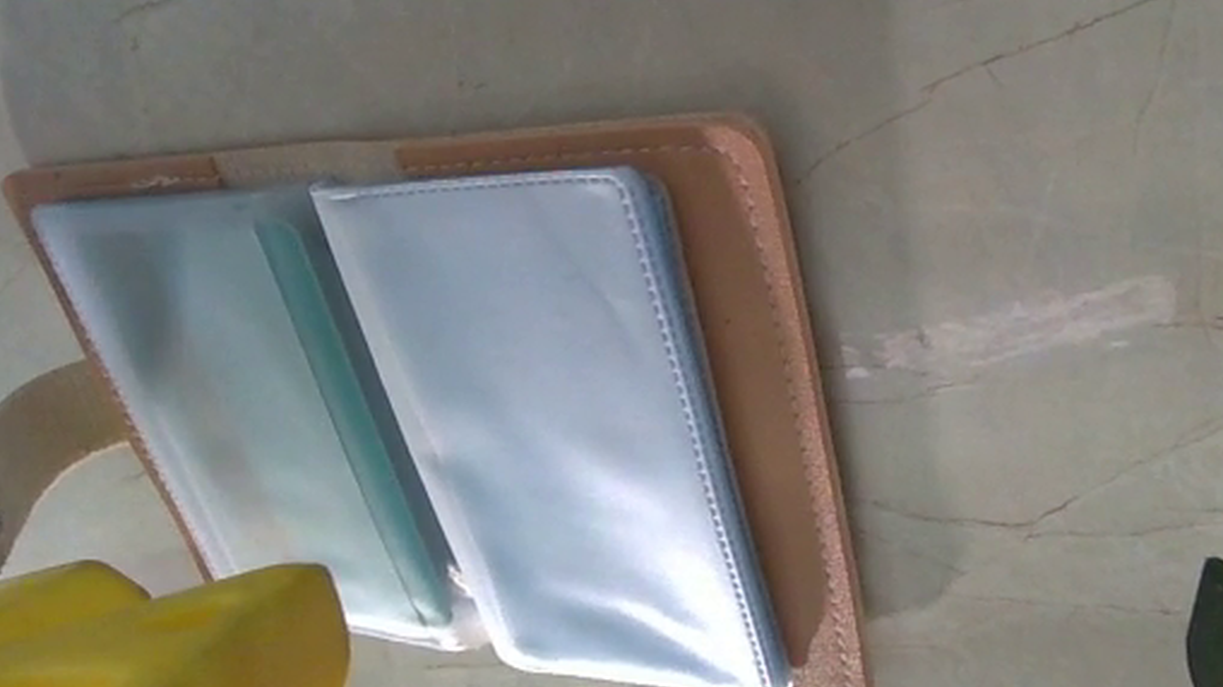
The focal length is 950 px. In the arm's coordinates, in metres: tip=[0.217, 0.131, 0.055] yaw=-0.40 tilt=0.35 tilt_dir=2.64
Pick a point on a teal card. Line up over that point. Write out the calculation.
Teal card: pixel (354, 445)
Spot straight below the gripper: (880, 374)
Gap right in the picture ≈ -0.090 m
Gap up in the picture ≈ -0.027 m
Picture right, in the arm's axes = (cos(yaw), sin(yaw)) = (cos(-0.40), sin(-0.40)) = (0.921, -0.389)
Picture up, in the arm's axes = (-sin(yaw), cos(yaw)) = (0.389, 0.921)
Move = gap right × picture right + gap up × picture up = -0.090 × (0.921, -0.389) + (-0.027) × (0.389, 0.921) = (-0.093, 0.010) m
Target = tip + move = (0.217, 0.131) + (-0.093, 0.010) = (0.124, 0.141) m
Length of the move = √((-0.093)² + 0.010²) = 0.094 m
Already lined up (within 0.02 m)? 0.094 ≥ 0.02, so no
